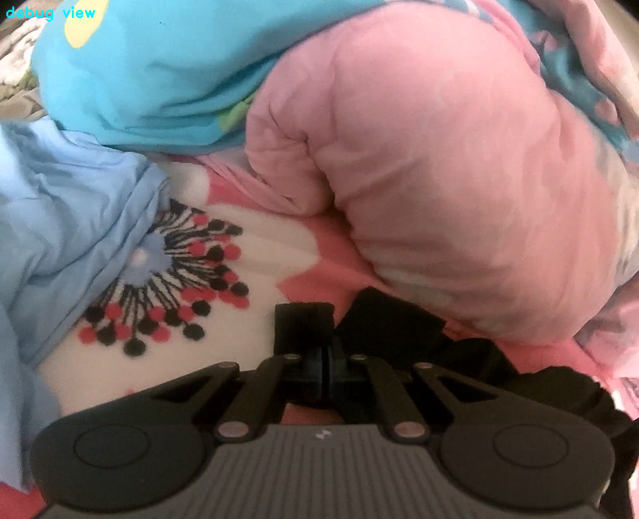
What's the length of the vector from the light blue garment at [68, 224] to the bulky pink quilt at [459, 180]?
8.5 in
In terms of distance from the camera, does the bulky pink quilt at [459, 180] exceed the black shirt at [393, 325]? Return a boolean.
false
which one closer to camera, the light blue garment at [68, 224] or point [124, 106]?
the light blue garment at [68, 224]
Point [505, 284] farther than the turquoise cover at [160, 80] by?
1.5 in
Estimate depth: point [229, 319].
6.2 in
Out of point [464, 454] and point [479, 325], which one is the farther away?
point [479, 325]
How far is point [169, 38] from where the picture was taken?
4.6 in
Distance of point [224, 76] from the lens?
5.6 in
